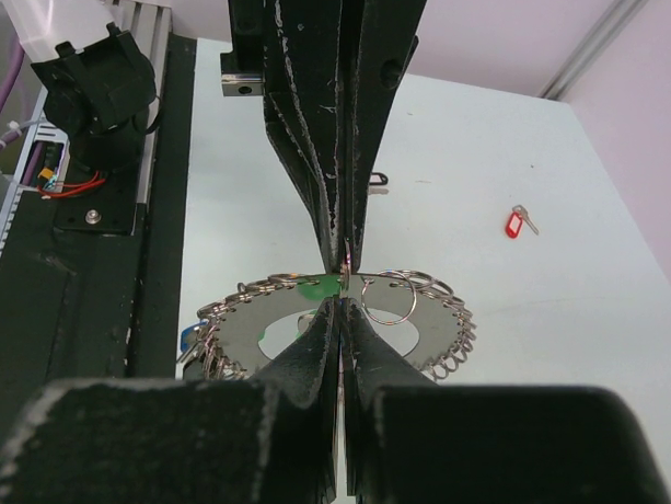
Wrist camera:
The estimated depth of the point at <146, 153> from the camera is 20 inches.
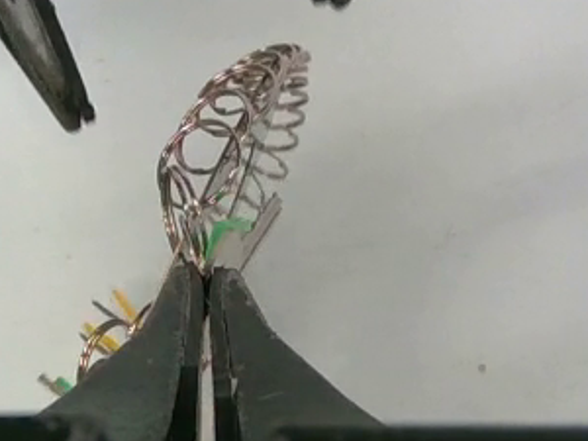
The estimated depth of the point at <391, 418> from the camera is 15 inches.
